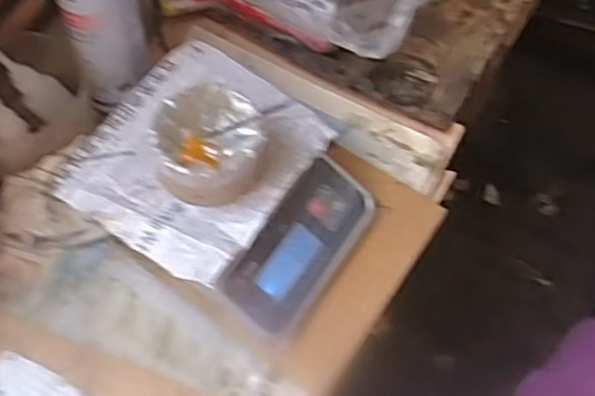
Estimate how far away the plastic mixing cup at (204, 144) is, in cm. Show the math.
Edge pixels: (211, 82), (211, 206)
True size ≈ 9.7 cm
Apparent size = 206 - 82 = 124 px
Focal length ≈ 700 px
Distance from the camera = focal length * true size / apparent size = 700 * 9.7 / 124 = 54.8 cm
